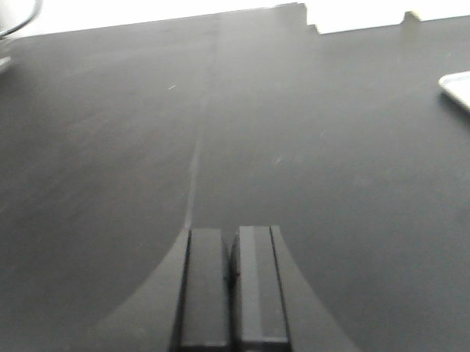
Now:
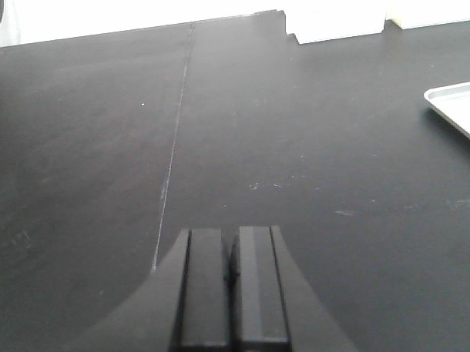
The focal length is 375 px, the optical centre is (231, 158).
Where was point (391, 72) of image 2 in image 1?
[409, 60]
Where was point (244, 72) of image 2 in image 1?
[267, 59]
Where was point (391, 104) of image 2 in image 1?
[407, 89]
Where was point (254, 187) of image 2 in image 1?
[276, 159]
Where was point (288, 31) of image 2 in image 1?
[309, 23]
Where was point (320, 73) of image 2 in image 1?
[340, 61]
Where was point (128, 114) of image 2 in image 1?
[158, 96]
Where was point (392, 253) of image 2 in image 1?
[402, 215]
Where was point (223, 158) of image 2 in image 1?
[248, 134]
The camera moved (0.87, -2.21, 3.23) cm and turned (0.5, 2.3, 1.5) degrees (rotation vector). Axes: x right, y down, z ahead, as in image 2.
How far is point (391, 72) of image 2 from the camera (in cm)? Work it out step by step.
Same point in image 1: (409, 60)
Lens distortion: small
With the camera's turn undone = (409, 60) rotated by (-0.5, -2.3, -1.5) degrees = (388, 61)
Shift in y = 61 - 72 = -11 px
Pixels from centre = 61 - 158 = -97 px
Depth = (focal length × move down - pixels from centre × move ahead) / shift = (375 × (-2.21) - (-97) × 3.23) / (-11) = (-828.75 - (-313.31)) / (-11) = -515.44 / (-11) = 46.9 cm
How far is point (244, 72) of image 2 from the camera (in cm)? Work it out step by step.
Same point in image 1: (267, 59)
Lens distortion: small
With the camera's turn undone = (267, 59) rotated by (-0.5, -2.3, -1.5) degrees = (249, 62)
Shift in y = 62 - 72 = -10 px
Pixels from centre = 62 - 158 = -96 px
Depth = (focal length × move down - pixels from centre × move ahead) / shift = (375 × (-2.21) - (-96) × 3.23) / (-10) = (-828.75 - (-310.08)) / (-10) = -518.67 / (-10) = 51.9 cm
